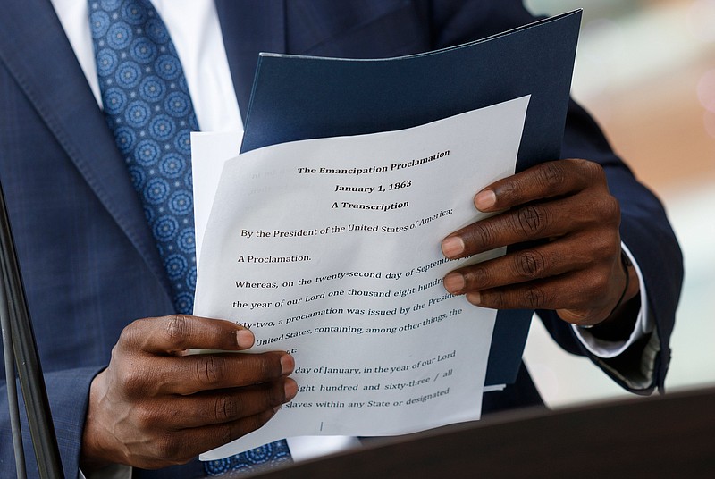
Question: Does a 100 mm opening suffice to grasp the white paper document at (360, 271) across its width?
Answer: no

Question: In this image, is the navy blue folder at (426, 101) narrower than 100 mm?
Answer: no

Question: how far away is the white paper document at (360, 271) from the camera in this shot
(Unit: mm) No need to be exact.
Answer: 903

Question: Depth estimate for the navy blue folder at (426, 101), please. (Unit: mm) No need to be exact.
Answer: 865

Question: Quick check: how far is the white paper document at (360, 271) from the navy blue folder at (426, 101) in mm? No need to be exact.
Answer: 142

